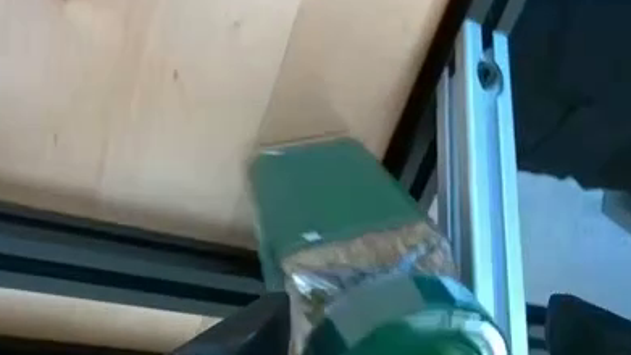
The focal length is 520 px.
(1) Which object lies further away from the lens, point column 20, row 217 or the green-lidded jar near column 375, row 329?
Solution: point column 20, row 217
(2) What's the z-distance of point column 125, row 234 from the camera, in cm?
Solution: 18.8 cm
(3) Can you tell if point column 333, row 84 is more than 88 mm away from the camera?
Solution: yes
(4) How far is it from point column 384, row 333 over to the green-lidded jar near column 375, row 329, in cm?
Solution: 0.2 cm
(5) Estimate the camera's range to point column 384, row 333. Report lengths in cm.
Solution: 9.8 cm
